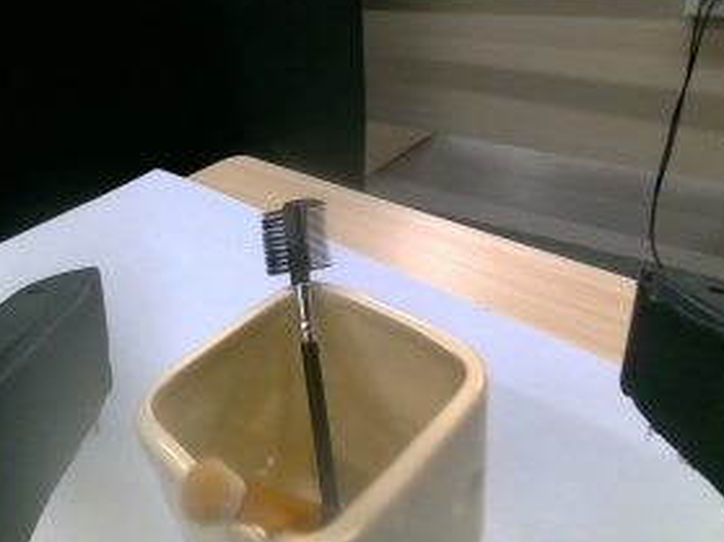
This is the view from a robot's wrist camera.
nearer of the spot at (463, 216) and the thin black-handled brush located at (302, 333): thin black-handled brush located at (302, 333)
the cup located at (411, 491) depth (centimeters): 13.8
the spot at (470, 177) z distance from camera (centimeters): 184.0
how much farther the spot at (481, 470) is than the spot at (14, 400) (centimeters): 10.9
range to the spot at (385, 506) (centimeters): 13.0
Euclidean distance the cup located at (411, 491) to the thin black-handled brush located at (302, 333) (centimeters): 7.2
